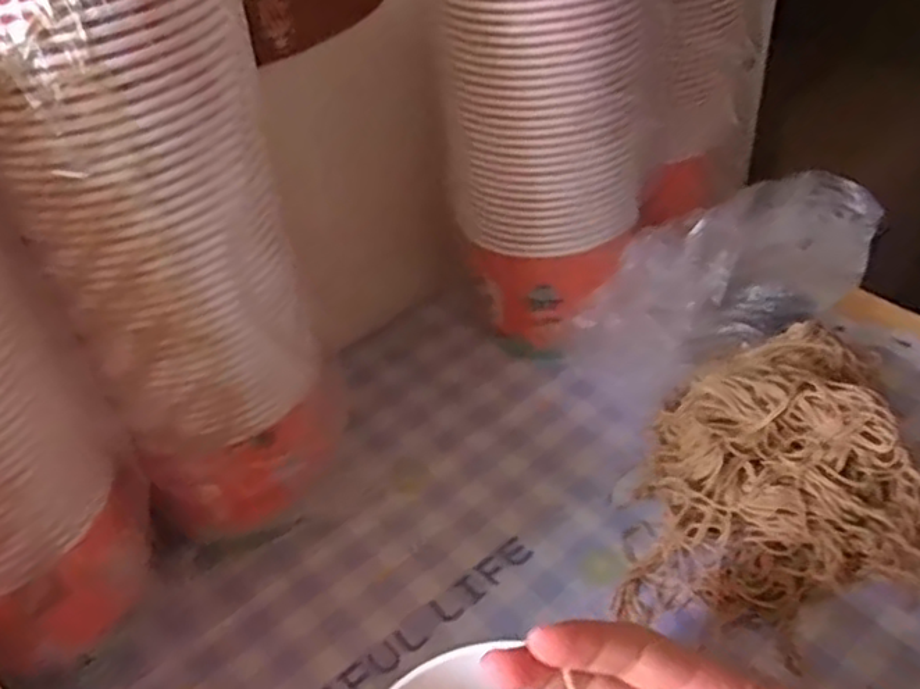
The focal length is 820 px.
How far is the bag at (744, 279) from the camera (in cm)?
73.4
